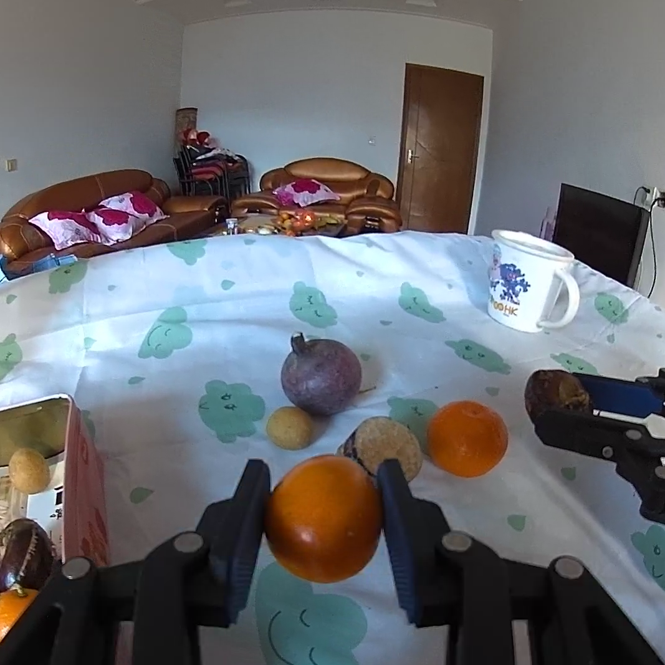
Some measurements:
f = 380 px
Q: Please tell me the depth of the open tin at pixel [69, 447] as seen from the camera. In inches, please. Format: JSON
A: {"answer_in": 5.7}
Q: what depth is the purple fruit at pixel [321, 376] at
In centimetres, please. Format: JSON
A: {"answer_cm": 22.8}
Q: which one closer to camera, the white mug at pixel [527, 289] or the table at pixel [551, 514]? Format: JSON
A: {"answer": "table"}
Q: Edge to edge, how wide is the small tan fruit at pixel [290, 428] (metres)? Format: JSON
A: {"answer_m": 0.028}
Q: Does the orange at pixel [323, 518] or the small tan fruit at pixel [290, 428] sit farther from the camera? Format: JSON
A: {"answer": "small tan fruit"}
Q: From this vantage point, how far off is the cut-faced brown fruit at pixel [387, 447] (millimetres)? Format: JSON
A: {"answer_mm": 177}
